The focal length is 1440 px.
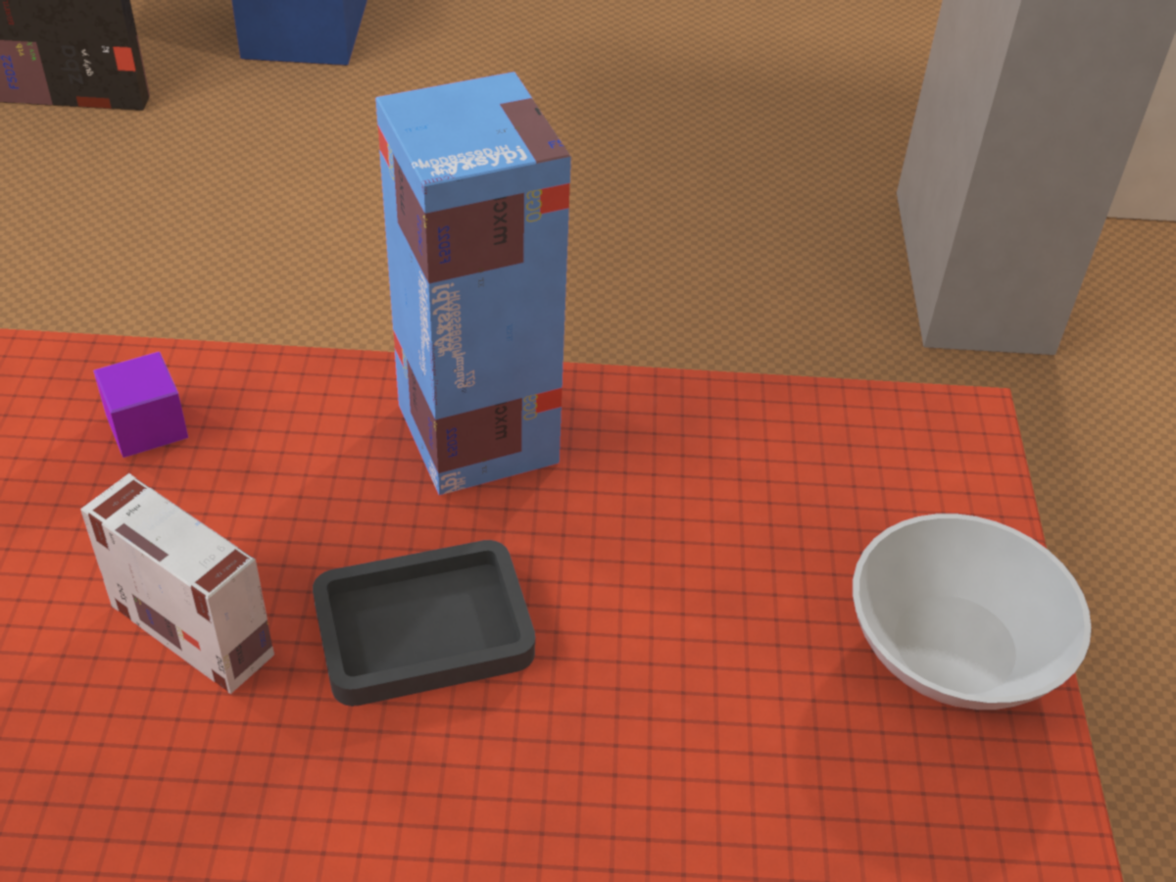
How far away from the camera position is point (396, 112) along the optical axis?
0.673 metres

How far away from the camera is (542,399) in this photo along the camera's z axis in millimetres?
761

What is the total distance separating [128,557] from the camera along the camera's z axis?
2.186 feet

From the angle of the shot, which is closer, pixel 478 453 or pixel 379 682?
pixel 379 682

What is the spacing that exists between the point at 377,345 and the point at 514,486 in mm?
1187

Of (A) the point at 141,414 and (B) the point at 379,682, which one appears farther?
(A) the point at 141,414

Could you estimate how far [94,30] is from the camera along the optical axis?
2195mm

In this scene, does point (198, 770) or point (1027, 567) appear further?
point (1027, 567)

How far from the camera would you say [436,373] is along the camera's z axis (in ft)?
2.355

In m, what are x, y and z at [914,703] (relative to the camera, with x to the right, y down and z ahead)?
(0.159, 0.127, 0.702)

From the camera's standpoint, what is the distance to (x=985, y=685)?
2.317 feet

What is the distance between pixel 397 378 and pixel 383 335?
3.807 feet

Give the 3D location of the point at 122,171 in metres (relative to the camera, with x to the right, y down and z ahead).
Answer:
(-0.706, -0.409, 2.187)

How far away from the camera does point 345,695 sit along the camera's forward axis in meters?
0.682

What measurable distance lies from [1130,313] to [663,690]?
156.7 cm

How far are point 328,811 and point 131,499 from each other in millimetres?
171

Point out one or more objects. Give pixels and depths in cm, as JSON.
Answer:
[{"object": "box", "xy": [476, 275], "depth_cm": 68.3}]

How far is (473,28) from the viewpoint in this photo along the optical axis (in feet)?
8.241
